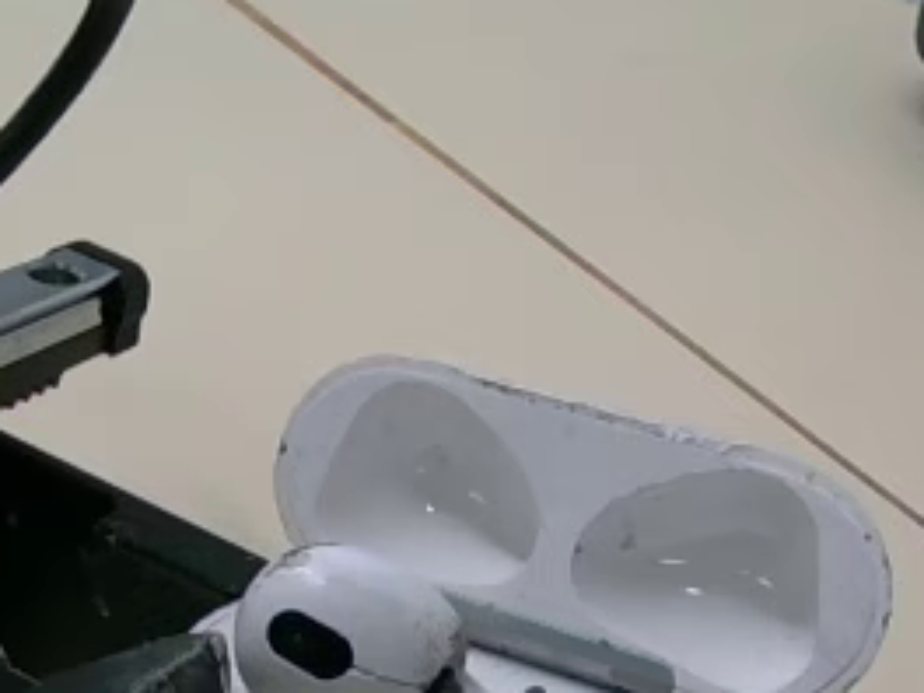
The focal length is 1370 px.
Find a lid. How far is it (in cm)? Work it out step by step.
Location: (670, 565)
Opposite edges: (277, 463), (887, 622)
Size in pixels = sqrt((887 - 277)^2 + (622 - 463)^2) = 630 px
Actual size ≈ 5.3 cm
Distance = focal length * actual size / size in pixels = 1370 * 5.3 / 630 = 11.5 cm
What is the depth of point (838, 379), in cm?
36.8
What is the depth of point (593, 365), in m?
0.355
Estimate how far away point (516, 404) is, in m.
0.110
